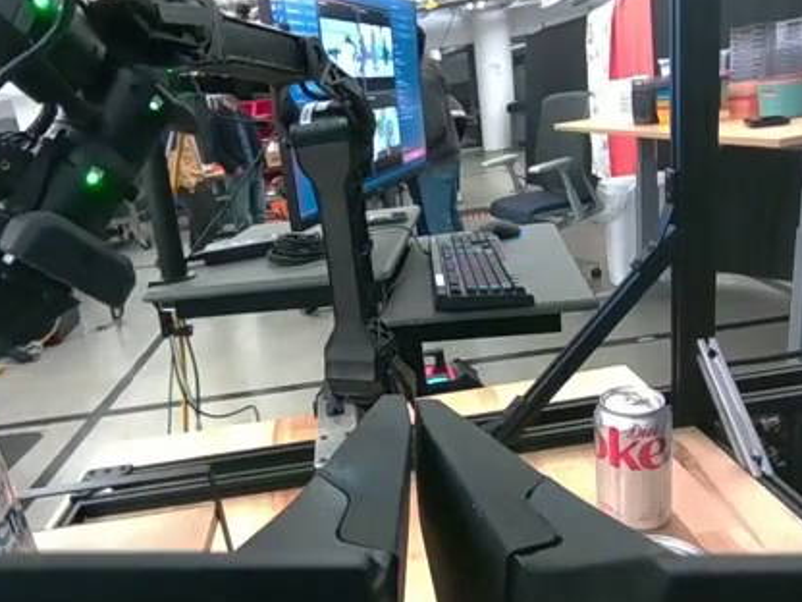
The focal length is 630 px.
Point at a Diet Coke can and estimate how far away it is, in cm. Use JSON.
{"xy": [633, 435], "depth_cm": 54.4}
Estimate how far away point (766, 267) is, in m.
3.04
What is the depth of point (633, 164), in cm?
349.5
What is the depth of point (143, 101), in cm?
37.1
